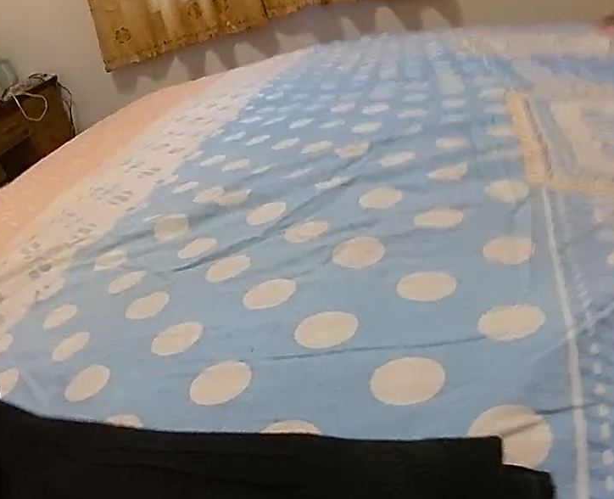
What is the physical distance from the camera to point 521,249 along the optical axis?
0.283 metres

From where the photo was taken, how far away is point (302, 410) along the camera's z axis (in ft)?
0.701

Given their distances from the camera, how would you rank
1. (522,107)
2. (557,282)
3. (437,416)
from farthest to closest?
(522,107)
(557,282)
(437,416)

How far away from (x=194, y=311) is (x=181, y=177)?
0.295 m

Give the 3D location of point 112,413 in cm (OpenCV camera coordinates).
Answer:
(-10.2, 8.0, 24.6)

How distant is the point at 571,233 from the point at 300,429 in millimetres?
200

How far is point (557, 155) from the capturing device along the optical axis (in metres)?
0.389

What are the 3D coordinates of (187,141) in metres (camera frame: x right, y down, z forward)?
(-0.168, -0.161, 0.728)

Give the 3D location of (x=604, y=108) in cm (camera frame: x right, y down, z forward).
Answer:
(31.1, -17.4, 49.0)

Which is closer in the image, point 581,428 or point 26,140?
point 581,428

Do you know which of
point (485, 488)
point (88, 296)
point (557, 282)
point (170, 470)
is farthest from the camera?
point (88, 296)

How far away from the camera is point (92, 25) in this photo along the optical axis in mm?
2285

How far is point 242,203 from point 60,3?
2502mm

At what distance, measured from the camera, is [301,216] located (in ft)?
1.262

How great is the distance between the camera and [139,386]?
260 mm

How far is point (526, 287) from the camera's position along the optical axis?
0.249m

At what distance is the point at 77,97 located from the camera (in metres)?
2.499

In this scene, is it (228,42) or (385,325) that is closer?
(385,325)

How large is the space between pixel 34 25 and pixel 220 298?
2742 mm

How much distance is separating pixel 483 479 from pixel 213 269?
257 mm

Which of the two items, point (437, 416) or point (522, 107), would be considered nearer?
point (437, 416)

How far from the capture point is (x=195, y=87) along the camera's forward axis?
1.322 m

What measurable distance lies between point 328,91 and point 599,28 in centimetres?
76.0
